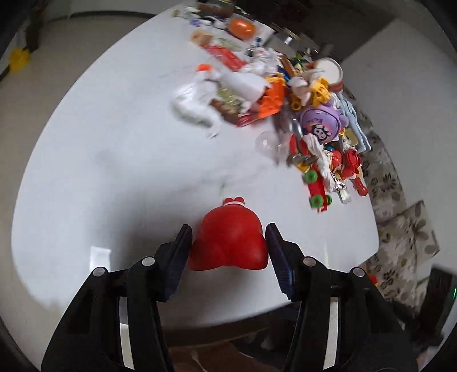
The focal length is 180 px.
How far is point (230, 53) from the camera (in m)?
0.345
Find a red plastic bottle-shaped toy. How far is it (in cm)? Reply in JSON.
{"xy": [229, 237], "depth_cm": 9.8}
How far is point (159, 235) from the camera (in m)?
0.133
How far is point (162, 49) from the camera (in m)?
0.241
